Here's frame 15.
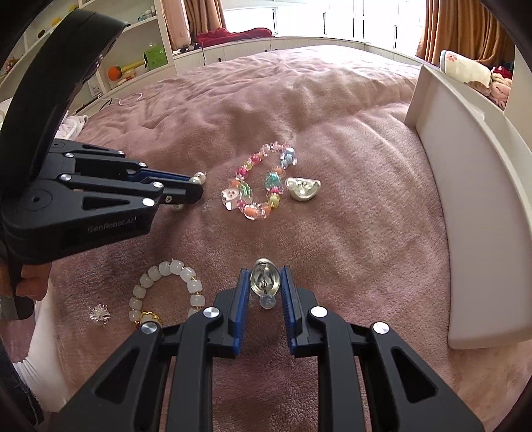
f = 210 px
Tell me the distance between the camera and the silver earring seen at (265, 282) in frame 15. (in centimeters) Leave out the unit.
12.2
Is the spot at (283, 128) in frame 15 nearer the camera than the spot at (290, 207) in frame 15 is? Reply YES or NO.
NO
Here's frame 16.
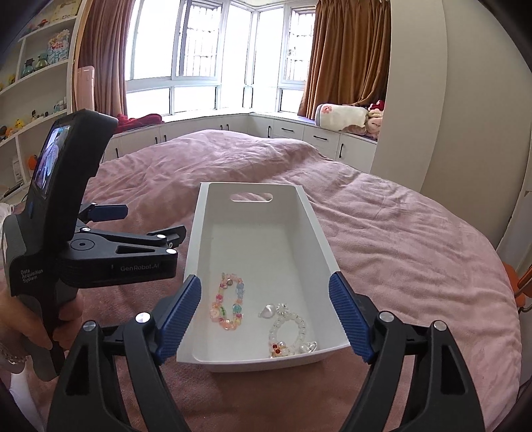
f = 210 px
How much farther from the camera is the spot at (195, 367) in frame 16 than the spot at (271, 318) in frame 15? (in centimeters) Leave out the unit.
8.2
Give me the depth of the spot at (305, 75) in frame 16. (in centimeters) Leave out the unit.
212.5
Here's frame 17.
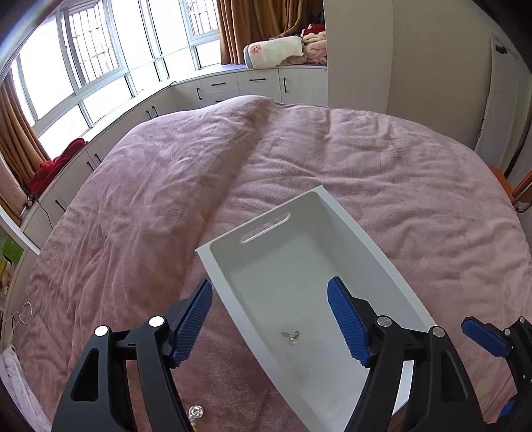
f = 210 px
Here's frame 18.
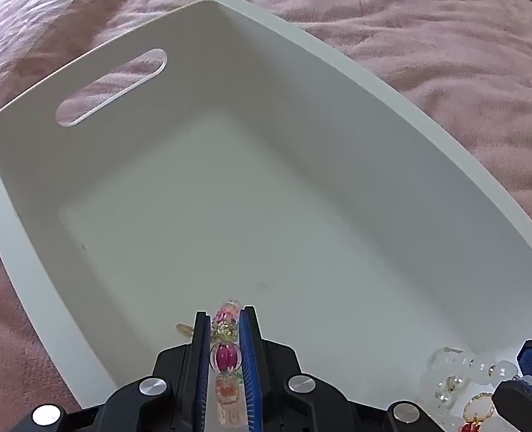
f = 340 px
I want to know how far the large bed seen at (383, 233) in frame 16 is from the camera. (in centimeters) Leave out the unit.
45.3
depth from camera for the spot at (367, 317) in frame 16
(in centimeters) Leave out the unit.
7.7
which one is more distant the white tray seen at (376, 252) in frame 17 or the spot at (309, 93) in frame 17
spot at (309, 93) in frame 17
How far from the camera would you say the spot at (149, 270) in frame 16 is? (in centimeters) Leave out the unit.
11.6
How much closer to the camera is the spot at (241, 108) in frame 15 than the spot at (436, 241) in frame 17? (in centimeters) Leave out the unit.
7.9
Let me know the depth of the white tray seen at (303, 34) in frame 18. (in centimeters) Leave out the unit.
16.9
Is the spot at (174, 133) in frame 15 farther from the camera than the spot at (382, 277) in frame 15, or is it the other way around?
spot at (174, 133) in frame 15
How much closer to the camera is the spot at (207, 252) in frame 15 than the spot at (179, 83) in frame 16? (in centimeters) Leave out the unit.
165.9
